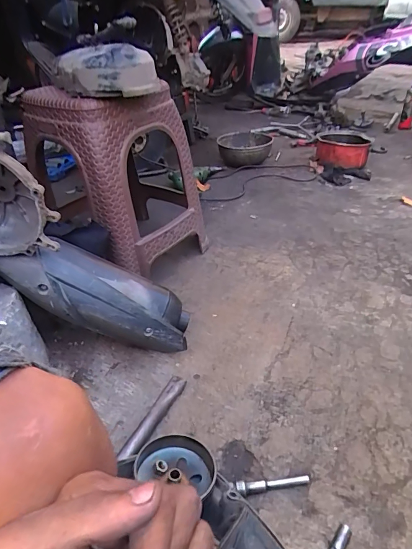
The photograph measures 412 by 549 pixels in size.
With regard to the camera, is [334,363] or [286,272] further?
[286,272]

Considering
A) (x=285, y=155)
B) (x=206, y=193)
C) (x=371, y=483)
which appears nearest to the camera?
(x=371, y=483)

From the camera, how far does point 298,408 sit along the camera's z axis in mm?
650

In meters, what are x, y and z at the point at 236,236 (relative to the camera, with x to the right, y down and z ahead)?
(0.096, -0.119, 1.131)

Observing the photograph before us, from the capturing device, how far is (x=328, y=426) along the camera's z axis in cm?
62.1

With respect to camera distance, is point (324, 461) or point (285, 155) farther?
point (285, 155)

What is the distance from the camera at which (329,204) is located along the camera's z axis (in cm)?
123.4

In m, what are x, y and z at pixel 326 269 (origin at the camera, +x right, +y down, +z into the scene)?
(0.322, -0.014, 0.971)

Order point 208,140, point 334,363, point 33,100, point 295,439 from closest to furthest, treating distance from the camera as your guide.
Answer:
point 295,439 < point 334,363 < point 33,100 < point 208,140

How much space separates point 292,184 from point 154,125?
73.1 centimetres

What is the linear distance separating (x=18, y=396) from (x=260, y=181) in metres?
1.383

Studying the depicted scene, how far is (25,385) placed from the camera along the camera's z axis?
202 mm

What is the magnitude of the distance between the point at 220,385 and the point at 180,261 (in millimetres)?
459

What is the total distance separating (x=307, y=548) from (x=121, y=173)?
743 mm

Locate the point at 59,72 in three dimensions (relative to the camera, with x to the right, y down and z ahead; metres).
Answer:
(-0.344, -0.474, 0.850)

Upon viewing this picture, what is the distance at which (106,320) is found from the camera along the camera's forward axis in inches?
26.48

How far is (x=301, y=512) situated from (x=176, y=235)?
0.657m

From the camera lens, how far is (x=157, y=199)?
1202 millimetres

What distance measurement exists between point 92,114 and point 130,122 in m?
0.083

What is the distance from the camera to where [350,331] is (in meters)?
0.787

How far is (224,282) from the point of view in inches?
38.07

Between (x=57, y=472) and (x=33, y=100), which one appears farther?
(x=33, y=100)

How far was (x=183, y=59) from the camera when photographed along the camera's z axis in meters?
1.684
